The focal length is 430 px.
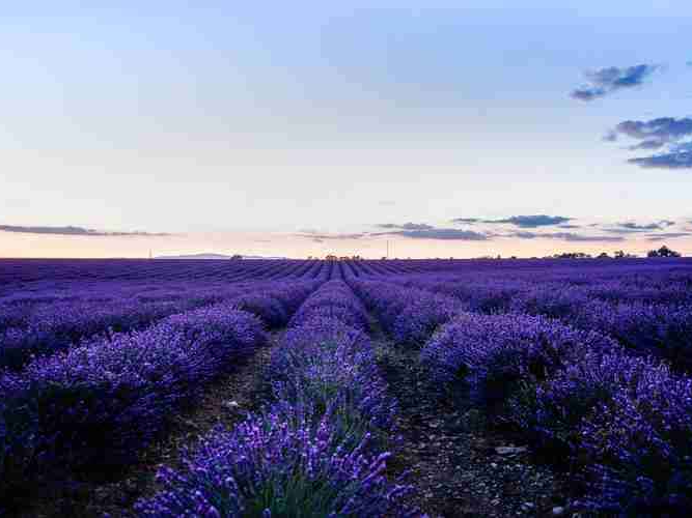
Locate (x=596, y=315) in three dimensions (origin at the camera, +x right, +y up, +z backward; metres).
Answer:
(3.26, -0.74, -5.65)

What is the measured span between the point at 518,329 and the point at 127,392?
3.50m

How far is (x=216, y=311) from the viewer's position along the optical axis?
7452 mm

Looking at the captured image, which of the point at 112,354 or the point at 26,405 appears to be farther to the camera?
the point at 112,354

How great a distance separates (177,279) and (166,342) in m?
23.3

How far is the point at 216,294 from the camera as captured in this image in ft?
40.2

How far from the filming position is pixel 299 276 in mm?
31105

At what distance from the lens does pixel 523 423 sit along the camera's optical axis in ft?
10.6

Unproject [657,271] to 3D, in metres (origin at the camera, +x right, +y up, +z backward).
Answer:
(10.47, -0.45, -14.64)

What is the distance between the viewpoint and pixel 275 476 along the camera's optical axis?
6.23 feet

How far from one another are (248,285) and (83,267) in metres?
27.0

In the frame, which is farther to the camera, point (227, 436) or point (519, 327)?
point (519, 327)

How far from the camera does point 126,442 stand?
3.07m

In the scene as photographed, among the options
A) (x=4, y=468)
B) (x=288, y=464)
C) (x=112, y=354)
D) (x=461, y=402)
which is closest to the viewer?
(x=288, y=464)

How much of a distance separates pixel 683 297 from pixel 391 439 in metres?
6.64

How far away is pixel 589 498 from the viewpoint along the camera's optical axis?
230 cm

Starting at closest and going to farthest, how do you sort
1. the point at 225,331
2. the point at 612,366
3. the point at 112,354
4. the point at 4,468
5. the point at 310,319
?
the point at 4,468 < the point at 612,366 < the point at 112,354 < the point at 225,331 < the point at 310,319

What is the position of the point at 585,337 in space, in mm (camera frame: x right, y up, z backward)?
(2515, -827, -4554)

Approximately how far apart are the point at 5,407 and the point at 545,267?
27.0 meters

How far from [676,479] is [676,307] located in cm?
523

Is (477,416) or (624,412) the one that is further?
(477,416)

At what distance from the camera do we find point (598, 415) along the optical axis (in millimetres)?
2727

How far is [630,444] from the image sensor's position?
2.18m
